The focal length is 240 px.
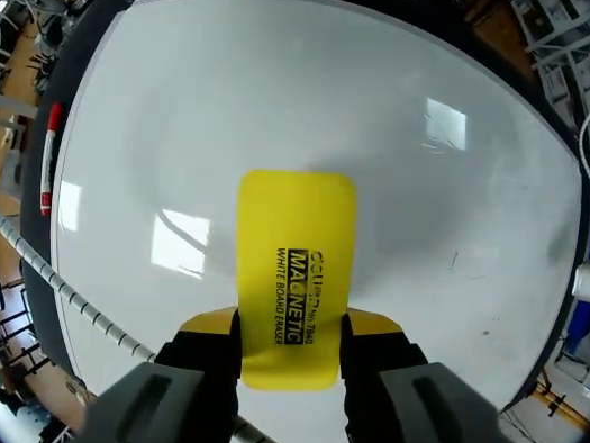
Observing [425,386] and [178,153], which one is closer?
[425,386]

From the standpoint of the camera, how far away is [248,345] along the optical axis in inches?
3.82

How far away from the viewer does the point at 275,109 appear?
6.96 inches

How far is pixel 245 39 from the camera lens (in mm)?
169

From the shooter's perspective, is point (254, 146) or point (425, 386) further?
point (254, 146)

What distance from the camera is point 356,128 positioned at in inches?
7.10

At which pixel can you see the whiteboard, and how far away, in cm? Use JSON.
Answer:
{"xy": [264, 102], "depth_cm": 17.6}

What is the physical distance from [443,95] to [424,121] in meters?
0.047

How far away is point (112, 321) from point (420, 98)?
15.44 inches

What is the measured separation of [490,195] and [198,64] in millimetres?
324

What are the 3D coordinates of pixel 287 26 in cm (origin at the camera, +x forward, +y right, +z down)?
(16.9, -0.7, -18.5)

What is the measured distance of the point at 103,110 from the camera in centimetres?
16.7

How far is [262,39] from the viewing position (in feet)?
0.557

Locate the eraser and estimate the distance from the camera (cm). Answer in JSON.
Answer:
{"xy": [295, 277], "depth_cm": 9.6}

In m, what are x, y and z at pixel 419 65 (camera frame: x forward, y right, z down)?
(0.176, 0.128, -0.155)

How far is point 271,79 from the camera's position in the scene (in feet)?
0.571

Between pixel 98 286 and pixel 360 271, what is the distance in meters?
0.267

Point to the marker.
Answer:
(50, 153)

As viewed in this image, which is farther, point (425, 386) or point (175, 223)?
point (175, 223)

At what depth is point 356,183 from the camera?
0.184m
